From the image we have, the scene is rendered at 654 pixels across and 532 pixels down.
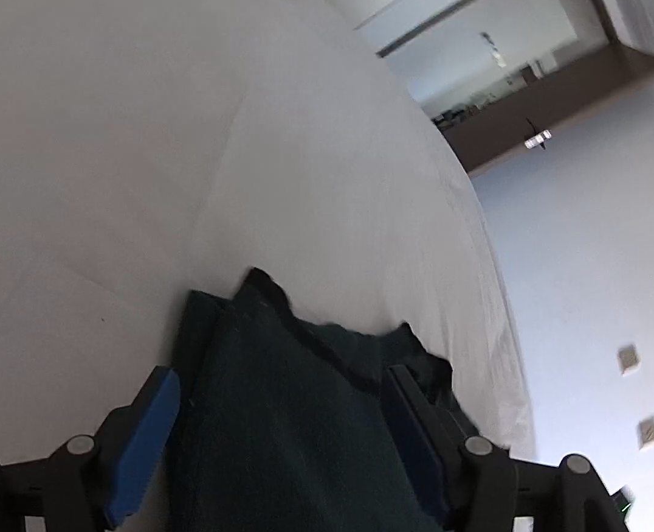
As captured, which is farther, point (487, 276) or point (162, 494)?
point (487, 276)

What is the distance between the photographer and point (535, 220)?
5.726 ft

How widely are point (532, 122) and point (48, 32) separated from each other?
2302mm

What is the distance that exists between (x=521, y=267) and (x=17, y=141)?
1.918m

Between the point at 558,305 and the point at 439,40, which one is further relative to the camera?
the point at 439,40

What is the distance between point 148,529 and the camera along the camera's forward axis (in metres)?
0.115

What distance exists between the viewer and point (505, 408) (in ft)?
1.841

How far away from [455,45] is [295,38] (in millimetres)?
2909

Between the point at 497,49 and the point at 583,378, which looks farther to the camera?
the point at 497,49

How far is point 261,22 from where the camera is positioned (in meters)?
0.478

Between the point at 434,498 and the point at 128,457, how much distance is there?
70 mm

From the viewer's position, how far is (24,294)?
12.4 centimetres

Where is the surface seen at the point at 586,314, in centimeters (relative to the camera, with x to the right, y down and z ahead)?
(113.3, 19.7, 131.9)

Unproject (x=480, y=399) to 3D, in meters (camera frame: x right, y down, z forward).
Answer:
(0.233, 0.193, 0.498)

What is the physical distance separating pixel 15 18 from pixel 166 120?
0.156m

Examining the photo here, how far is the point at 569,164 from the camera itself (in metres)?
1.713

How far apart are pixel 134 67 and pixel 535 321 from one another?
171.2cm

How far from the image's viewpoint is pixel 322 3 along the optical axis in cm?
92.6

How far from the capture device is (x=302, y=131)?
406 millimetres

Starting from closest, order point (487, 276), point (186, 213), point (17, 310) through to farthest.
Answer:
point (17, 310) < point (186, 213) < point (487, 276)

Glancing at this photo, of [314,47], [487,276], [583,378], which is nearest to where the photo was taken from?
[314,47]

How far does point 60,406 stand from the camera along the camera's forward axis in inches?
4.68

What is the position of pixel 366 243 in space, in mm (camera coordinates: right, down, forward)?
(43, -24, 404)
